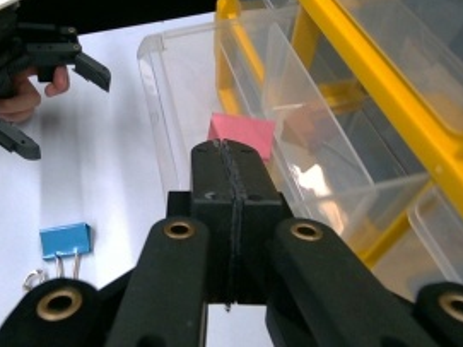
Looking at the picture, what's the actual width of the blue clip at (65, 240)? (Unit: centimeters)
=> 2.8 centimeters
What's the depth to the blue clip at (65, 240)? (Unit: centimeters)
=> 33.0 centimeters
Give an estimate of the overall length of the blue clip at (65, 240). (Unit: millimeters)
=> 41 millimeters
